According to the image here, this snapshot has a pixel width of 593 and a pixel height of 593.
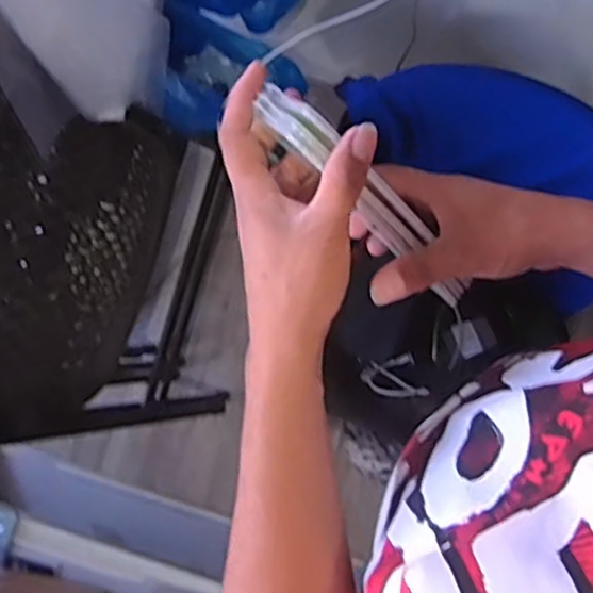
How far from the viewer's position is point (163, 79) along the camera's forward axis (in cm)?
77.7

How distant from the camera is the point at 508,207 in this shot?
413 millimetres

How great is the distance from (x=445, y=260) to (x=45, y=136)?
56.9 cm

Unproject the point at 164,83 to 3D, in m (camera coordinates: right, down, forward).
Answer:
(-0.154, -0.256, 0.784)

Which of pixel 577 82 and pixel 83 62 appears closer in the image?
pixel 83 62

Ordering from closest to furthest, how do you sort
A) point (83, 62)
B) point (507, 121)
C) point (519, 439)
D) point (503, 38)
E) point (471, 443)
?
1. point (519, 439)
2. point (471, 443)
3. point (507, 121)
4. point (83, 62)
5. point (503, 38)

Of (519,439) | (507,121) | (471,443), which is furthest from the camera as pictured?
(507,121)

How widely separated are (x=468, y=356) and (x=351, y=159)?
2.238ft

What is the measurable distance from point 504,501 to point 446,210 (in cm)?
18.1

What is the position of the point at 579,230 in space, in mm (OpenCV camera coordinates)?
(178, -42, 400)

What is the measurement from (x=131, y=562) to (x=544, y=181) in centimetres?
89.9

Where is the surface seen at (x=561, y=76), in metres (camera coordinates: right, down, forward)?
(0.422, -0.350, 0.974)

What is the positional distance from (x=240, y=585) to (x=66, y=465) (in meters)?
1.223

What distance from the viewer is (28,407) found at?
977mm

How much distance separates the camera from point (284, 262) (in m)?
0.386

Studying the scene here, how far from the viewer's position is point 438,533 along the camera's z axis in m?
0.358

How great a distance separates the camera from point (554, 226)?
0.403m

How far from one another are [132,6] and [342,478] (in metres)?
1.024

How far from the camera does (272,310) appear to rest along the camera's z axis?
39.4cm

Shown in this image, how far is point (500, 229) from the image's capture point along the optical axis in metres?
0.410

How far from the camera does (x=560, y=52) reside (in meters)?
0.901

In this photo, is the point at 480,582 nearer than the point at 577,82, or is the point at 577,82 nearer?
the point at 480,582

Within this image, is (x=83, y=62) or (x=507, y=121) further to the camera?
(x=83, y=62)
